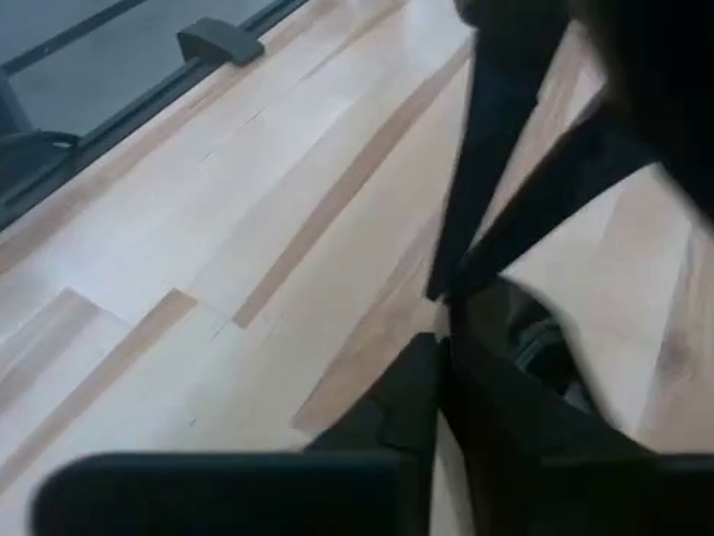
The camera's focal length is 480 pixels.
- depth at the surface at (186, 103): 33 centimeters
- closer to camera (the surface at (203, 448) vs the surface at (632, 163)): The surface at (632, 163)
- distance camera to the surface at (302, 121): 31 centimeters
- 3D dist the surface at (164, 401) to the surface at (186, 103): 20 centimeters
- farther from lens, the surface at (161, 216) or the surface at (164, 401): The surface at (161, 216)
